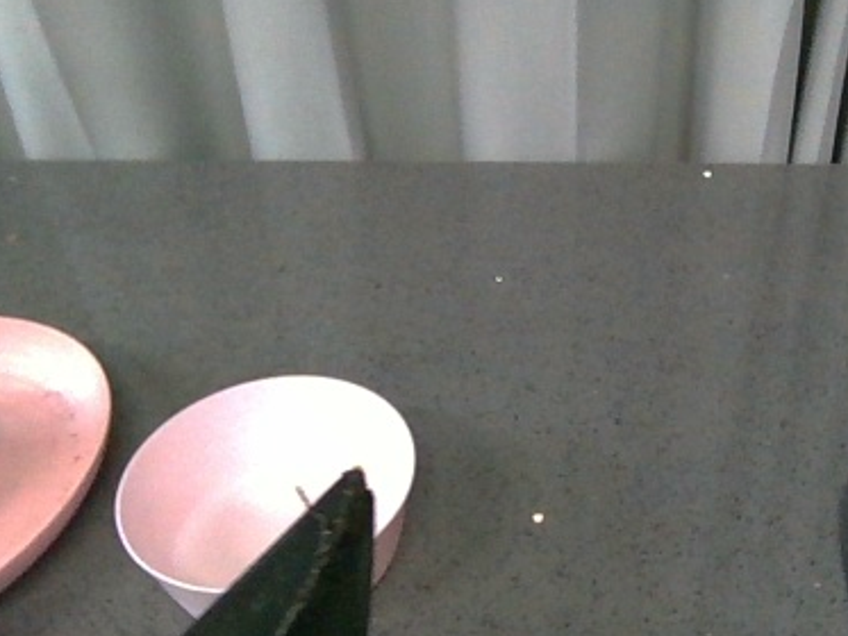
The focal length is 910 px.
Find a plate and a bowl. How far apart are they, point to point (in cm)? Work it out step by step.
Plate: pixel (23, 385), depth ≈ 48.0 cm
Bowl: pixel (221, 480), depth ≈ 41.3 cm
Gap across the image ≈ 13.4 cm
Depth gap = 48.0 − 41.3 = 6.7 cm
Total distance = √(gap across the image² + depth gap²) = √(13.4² + 6.7²) = 15.0 cm
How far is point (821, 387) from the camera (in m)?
0.484
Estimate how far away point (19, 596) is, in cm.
37.2
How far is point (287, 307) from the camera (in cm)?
55.2
